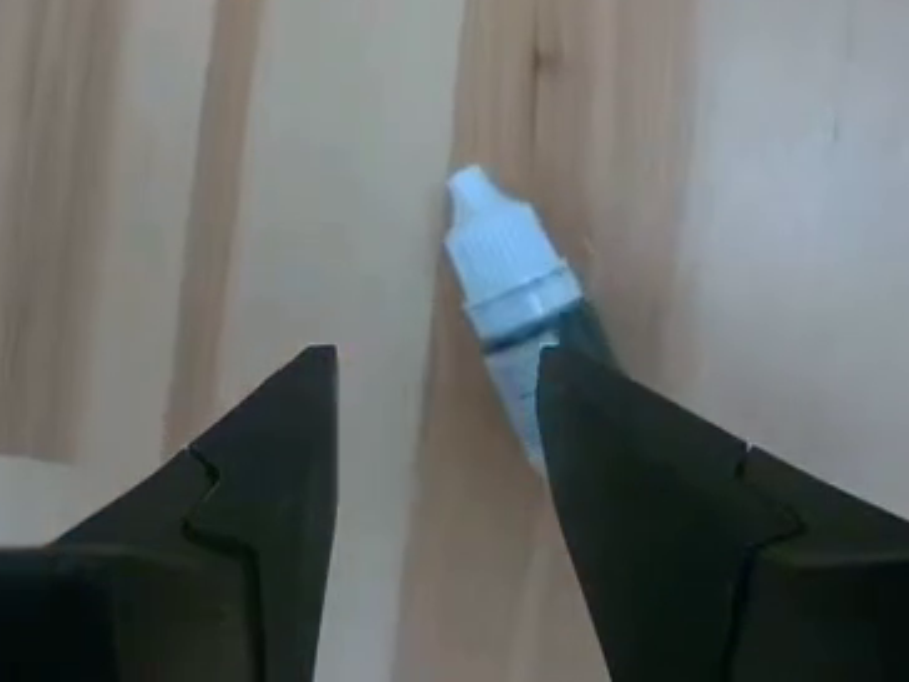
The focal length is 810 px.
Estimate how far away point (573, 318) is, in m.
0.12
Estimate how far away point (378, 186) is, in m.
0.14
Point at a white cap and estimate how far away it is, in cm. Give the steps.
Position in the image: (518, 281)
Opposite edges: (455, 268), (540, 226)
Size in pixels = √((540 − 455)² + (268 − 226)²) = 95 px
Real size ≈ 1.4 cm
Distance = focal length × real size / size in pixels = 810 × 1.4 / 95 = 11.9 cm
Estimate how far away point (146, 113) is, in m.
0.14
